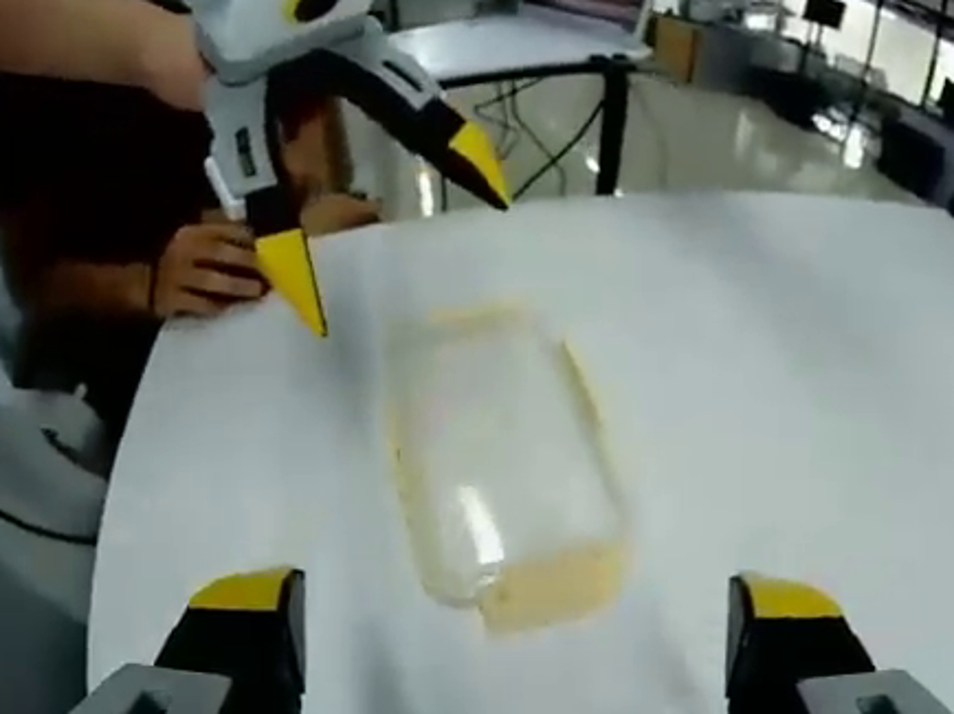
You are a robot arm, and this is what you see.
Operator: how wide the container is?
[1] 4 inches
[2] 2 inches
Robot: 1
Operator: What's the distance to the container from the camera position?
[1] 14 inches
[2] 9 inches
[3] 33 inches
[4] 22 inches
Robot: 2
